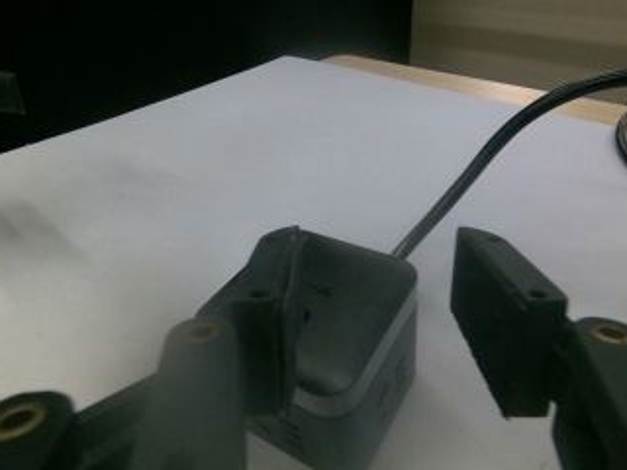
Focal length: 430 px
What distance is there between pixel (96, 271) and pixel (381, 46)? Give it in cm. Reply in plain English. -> The straight-line distance between pixel (96, 271) and pixel (381, 46) is 111.3 centimeters.
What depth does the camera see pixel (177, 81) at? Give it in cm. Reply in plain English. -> The distance between the lens and pixel (177, 81) is 74.5 centimeters.
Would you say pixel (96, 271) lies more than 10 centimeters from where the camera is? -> Yes.
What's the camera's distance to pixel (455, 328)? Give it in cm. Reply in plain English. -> Pixel (455, 328) lies at roughly 19.0 centimeters from the camera.
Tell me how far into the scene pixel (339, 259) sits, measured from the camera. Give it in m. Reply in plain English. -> Pixel (339, 259) is at a depth of 0.152 meters.
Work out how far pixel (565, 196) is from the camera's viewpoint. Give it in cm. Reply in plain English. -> Looking through the camera, pixel (565, 196) is about 25.3 centimeters away.
